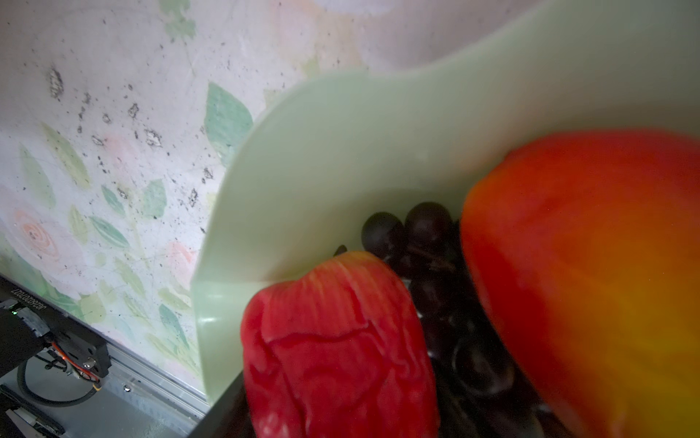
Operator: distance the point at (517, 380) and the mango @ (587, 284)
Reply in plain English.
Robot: A string stretched from the point at (517, 380) to the mango @ (587, 284) would measure 5.7 centimeters.
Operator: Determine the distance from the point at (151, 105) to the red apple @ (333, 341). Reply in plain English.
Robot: A straight line from the point at (151, 105) to the red apple @ (333, 341) would be 15.3 centimeters long.
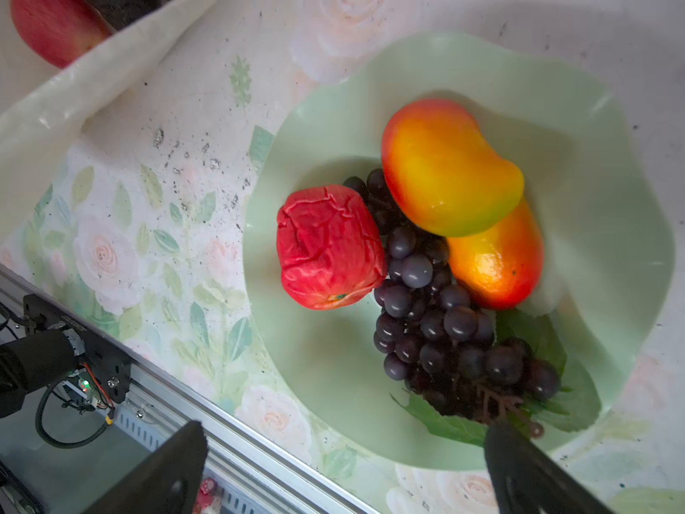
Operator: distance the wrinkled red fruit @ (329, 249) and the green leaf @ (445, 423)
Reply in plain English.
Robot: A string stretched from the wrinkled red fruit @ (329, 249) to the green leaf @ (445, 423) would measure 9.9 centimeters.
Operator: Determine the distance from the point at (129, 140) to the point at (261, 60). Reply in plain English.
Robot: A straight line from the point at (129, 140) to the point at (261, 60) would be 16.8 centimeters long.
